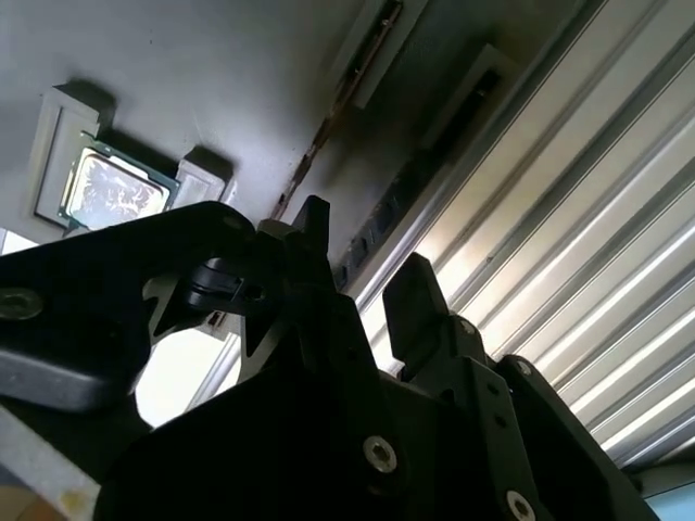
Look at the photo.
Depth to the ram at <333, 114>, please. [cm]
It's 15.0 cm away.

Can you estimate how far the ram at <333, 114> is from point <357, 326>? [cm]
Looks like 8.8 cm.

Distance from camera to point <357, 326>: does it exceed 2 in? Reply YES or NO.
YES

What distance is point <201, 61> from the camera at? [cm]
Point <201, 61> sits about 14.7 cm away.

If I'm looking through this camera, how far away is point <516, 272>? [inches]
Roughly 7.7 in from the viewpoint.

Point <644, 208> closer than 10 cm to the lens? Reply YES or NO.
NO

